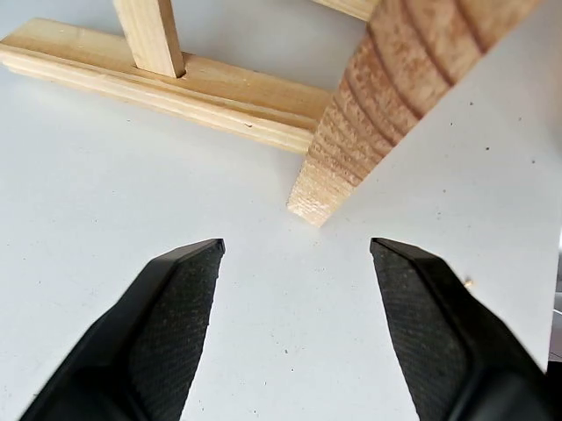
Question: The spot at pixel (384, 41) closer than 3.9 cm to the lens?
Answer: No

Question: Estimate the true distance between the spot at pixel (384, 41) and the spot at pixel (180, 54). (Unit: centimeters)
Answer: 12.8

Question: Which would the camera see as farther away: the spot at pixel (452, 183) or the spot at pixel (413, 284)?
Answer: spot at pixel (452, 183)

Question: What's the camera's distance to the spot at pixel (417, 252) in centimeters?
Answer: 7.8

Question: Based on this photo, what's the distance between the spot at pixel (452, 183) and the spot at pixel (413, 284) in centimeters?
Answer: 14.5

Question: How far is the spot at pixel (319, 402) from me, looking through this camera in centimeters?
Answer: 12.8

Question: I need the actual distance from the spot at pixel (319, 402) to the spot at pixel (18, 303), not the on-screen one. (Unit: centimeters)
Answer: 16.0

Question: How far into the scene is the spot at pixel (18, 303), counting from the camera in centimeters?
Answer: 13.5

